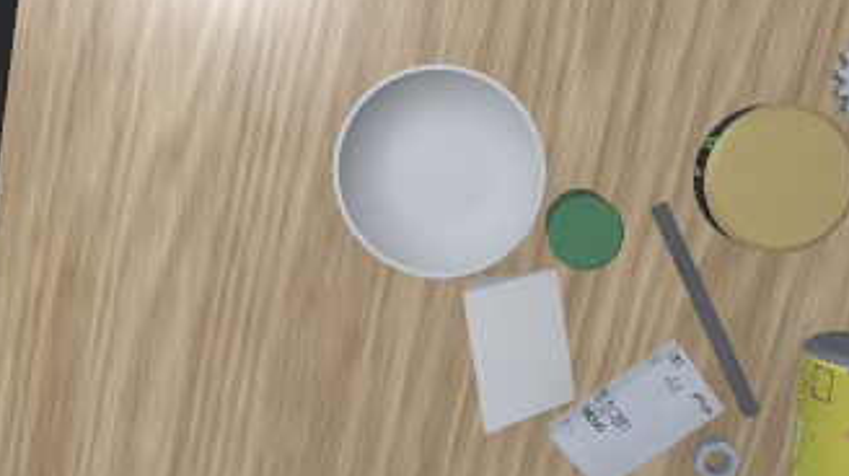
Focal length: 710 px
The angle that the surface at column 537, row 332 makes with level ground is 34 deg.
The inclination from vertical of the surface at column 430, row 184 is 90 deg.
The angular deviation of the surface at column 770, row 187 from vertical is 90 deg.
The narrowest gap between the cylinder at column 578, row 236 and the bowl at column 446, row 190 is 0.7 centimeters.
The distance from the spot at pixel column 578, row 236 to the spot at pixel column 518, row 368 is 9.6 centimeters.
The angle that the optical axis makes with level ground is 79 deg.
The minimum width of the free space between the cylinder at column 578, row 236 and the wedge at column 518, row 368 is 1.1 centimeters.
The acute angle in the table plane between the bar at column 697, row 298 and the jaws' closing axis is 66 deg.
